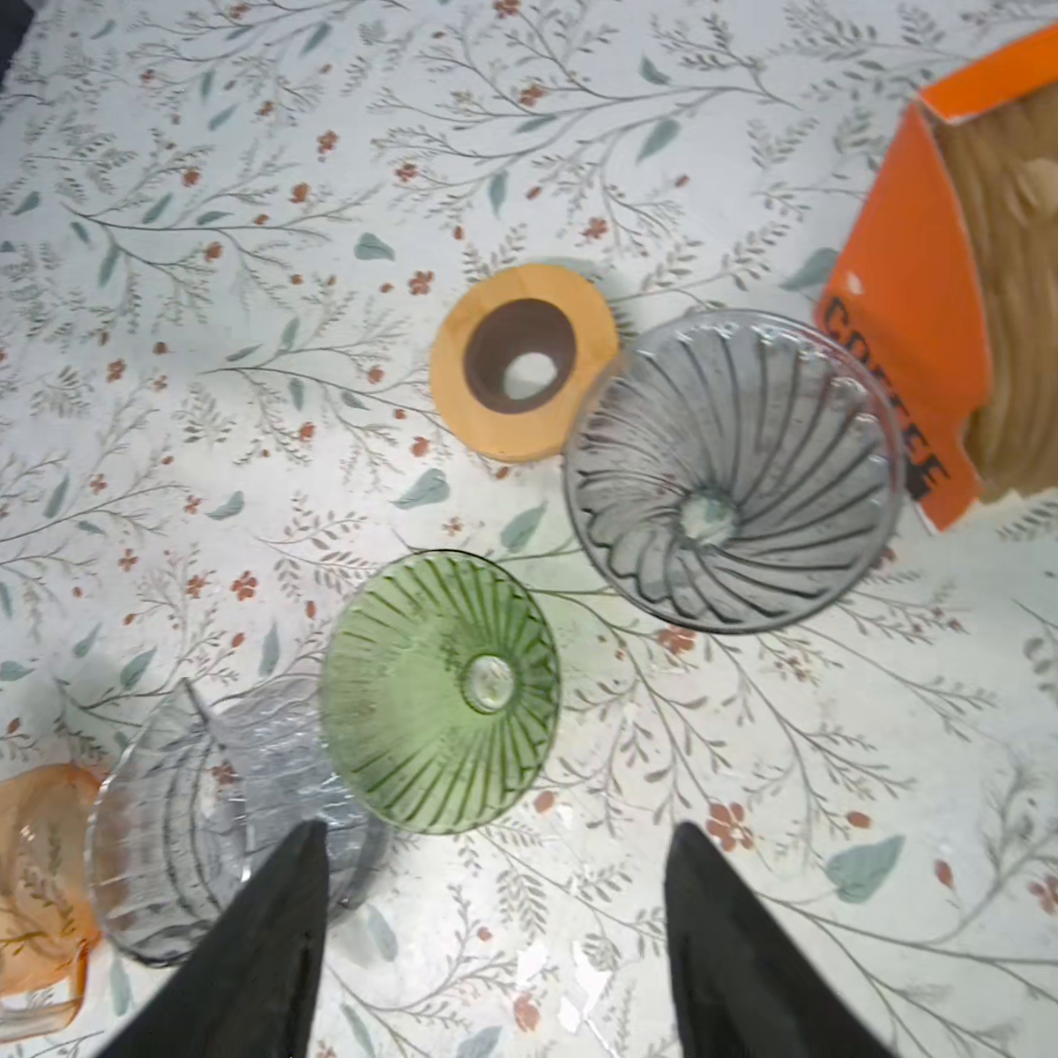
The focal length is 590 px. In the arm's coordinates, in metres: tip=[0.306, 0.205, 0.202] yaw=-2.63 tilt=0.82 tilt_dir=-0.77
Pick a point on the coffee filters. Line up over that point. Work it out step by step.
Coffee filters: at (1037, 302)
Where the gripper would land: (614, 763)
Offset right in the picture: about 0.151 m
Offset up in the picture: about 0.136 m
Picture right, in the arm's axes = (cos(yaw), sin(yaw)) = (cos(-2.63), sin(-2.63)) = (-0.872, -0.490)
Picture up, in the arm's axes = (-sin(yaw), cos(yaw)) = (0.490, -0.872)
Move = offset right * picture right + offset up * picture up = 0.151 * (-0.872, -0.490) + 0.136 * (0.490, -0.872) = (-0.065, -0.193) m
Target = tip + move = (0.306, 0.205) + (-0.065, -0.193) = (0.241, 0.012) m
Length of the move = sqrt((-0.065)^2 + (-0.193)^2) = 0.204 m
Lined up already (within 0.02 m)? 0.204 >= 0.02, so no
